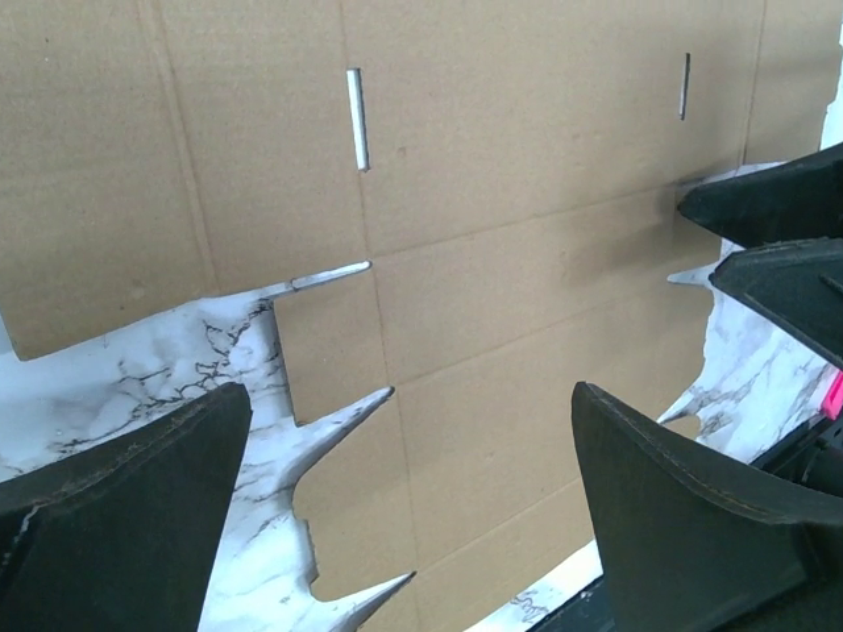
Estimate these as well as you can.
left or right for the corrugated paper box at (129, 128) Answer: Left, that's it.
From the camera, how far is the corrugated paper box at (129, 128)? Answer: 14.2 centimeters from the camera.
